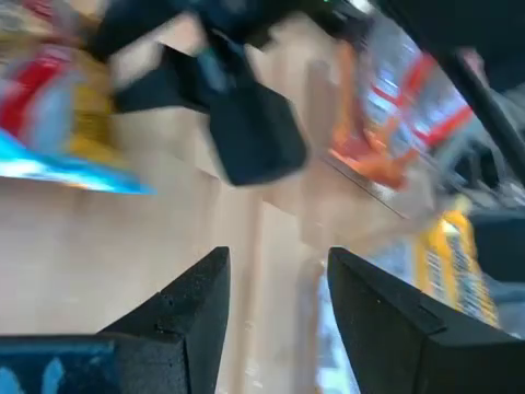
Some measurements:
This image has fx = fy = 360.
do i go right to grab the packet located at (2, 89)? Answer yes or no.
No.
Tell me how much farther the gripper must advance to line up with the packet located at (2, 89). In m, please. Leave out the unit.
0.062
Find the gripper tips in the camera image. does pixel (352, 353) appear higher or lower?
Lower.
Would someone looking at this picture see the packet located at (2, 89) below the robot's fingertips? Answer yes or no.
No.
